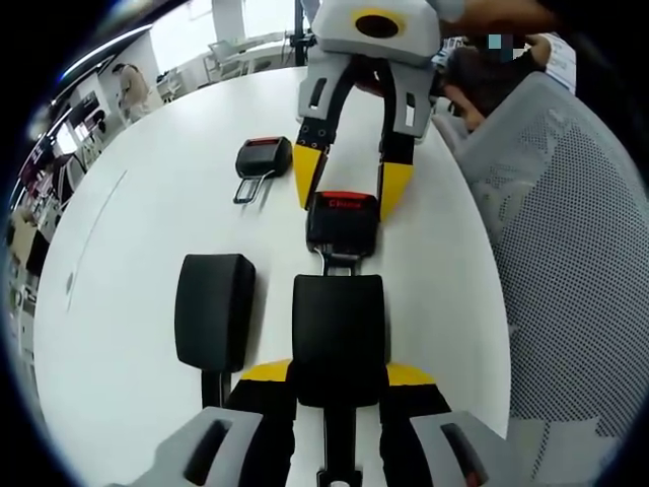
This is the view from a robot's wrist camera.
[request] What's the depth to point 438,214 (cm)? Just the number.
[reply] 18.5
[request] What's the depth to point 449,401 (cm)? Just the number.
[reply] 11.7
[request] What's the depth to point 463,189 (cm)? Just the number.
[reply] 20.3
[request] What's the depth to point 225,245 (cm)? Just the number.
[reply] 16.8
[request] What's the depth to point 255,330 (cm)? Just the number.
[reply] 13.9
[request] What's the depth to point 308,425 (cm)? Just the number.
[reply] 11.2
